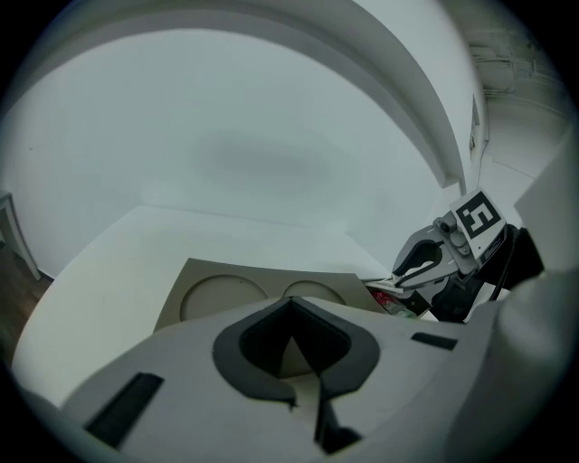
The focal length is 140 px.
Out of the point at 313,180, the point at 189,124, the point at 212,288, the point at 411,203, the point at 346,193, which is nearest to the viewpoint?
the point at 212,288

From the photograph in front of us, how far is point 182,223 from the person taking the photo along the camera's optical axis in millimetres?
292

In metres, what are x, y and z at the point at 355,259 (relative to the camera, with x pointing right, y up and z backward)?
(0.214, -0.089, -0.410)

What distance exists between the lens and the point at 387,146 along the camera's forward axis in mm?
462

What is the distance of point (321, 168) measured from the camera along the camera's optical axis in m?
0.43

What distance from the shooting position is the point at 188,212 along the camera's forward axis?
1.140 feet

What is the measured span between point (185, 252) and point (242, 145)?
1.014 ft

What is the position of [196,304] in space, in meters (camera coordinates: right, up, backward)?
(-0.079, -0.062, -0.095)

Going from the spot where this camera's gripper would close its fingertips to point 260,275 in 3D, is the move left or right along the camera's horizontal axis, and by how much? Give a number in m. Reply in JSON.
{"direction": "left", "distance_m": 0.042}

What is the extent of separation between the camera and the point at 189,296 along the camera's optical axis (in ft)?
0.32

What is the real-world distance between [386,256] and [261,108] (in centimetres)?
90.4

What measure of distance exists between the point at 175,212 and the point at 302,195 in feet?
1.32

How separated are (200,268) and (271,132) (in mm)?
387

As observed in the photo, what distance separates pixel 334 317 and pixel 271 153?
0.41 meters

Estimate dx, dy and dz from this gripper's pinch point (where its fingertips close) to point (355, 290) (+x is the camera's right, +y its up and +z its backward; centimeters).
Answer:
(8.4, -3.0, -6.2)

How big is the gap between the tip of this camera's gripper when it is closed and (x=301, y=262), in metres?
0.20

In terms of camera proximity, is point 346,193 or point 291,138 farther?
point 346,193

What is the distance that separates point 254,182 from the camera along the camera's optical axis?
0.39 meters

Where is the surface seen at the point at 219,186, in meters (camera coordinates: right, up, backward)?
(-0.206, 0.132, -0.364)

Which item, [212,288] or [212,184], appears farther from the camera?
[212,184]

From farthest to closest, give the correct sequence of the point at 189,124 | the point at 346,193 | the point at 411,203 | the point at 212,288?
the point at 411,203, the point at 346,193, the point at 189,124, the point at 212,288

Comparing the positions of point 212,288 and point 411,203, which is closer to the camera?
point 212,288

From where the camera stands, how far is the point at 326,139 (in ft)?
1.28

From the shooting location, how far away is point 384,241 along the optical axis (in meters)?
0.70

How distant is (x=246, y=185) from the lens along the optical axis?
38.7 centimetres

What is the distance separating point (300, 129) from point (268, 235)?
1.094 feet

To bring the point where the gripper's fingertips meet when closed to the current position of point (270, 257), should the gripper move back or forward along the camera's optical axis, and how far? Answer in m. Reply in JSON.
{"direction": "forward", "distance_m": 0.185}
